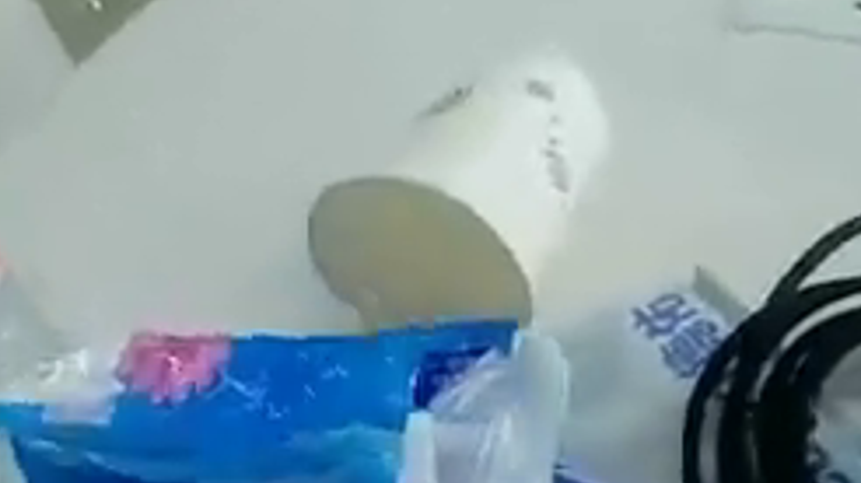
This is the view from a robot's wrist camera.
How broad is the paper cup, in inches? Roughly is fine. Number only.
2
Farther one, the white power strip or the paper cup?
white power strip
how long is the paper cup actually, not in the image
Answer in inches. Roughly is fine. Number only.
4
